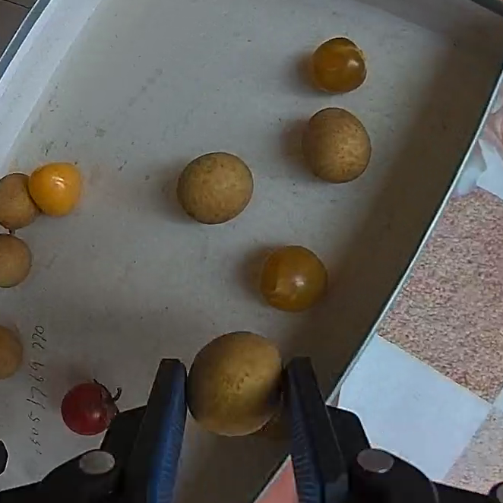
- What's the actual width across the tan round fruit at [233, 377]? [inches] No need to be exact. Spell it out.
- One inch.
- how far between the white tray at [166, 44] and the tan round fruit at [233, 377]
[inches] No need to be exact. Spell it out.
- Six inches.
